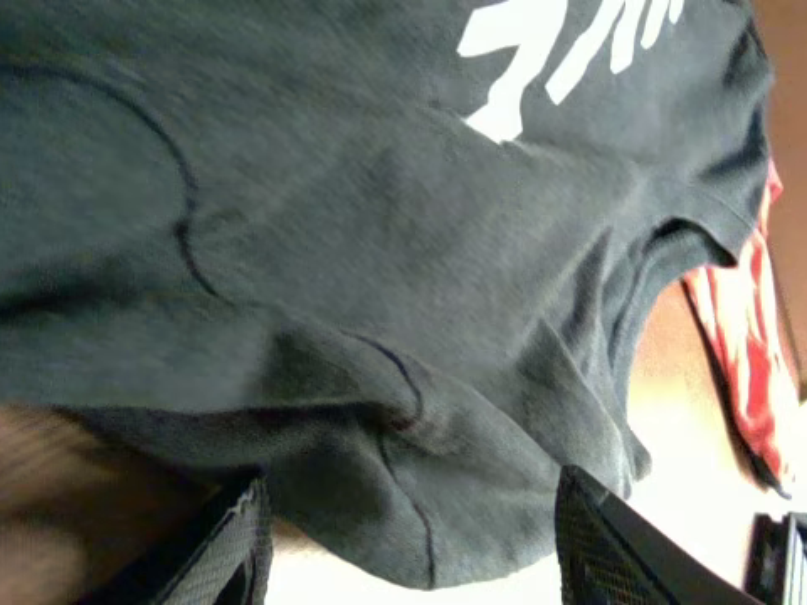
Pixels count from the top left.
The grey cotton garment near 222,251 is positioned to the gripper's left.
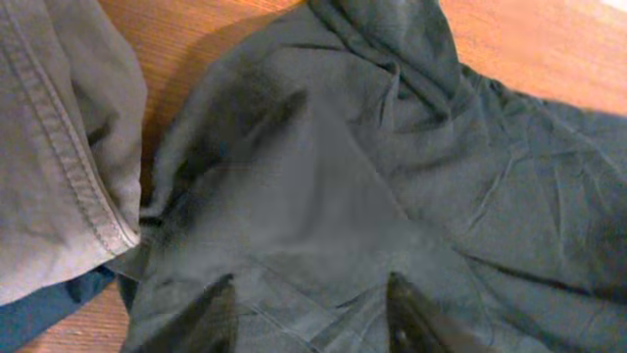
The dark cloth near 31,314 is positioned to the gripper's left.
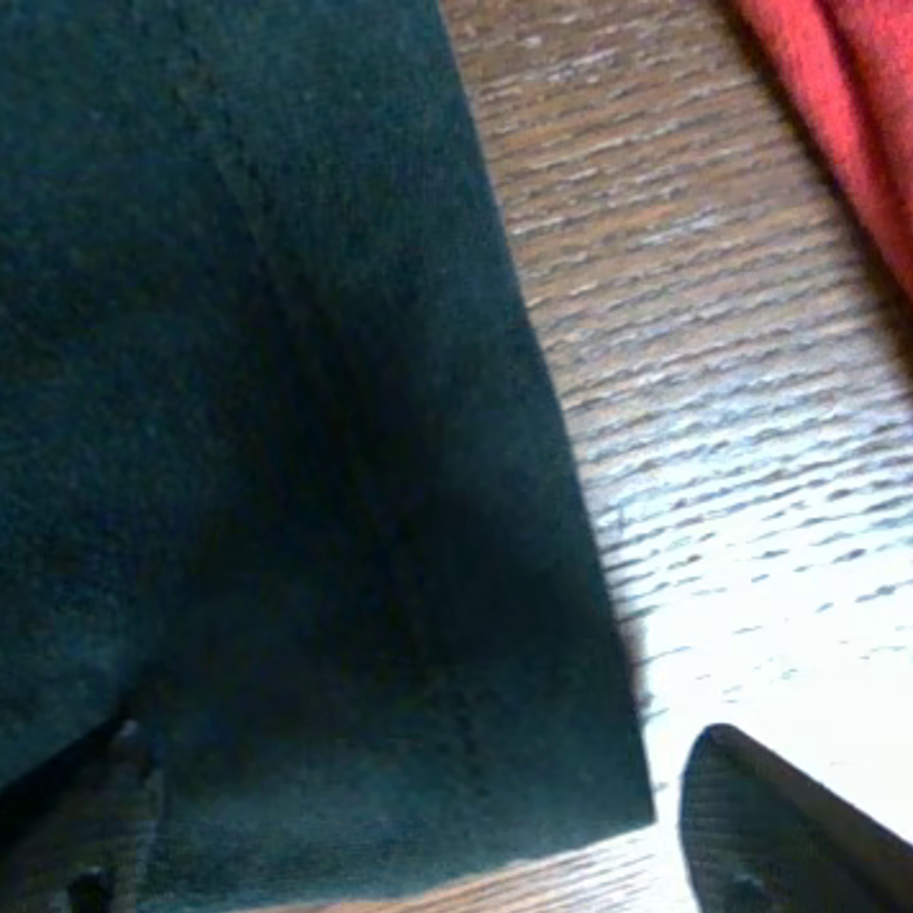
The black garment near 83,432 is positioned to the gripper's left.
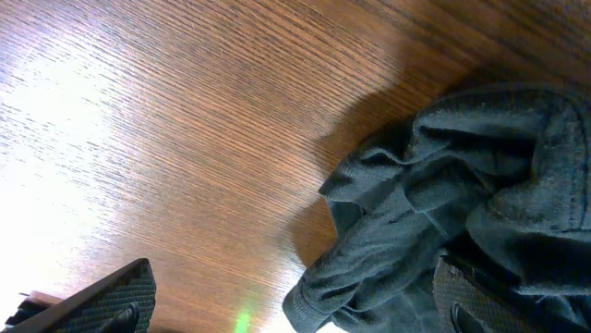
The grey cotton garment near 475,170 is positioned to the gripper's right.
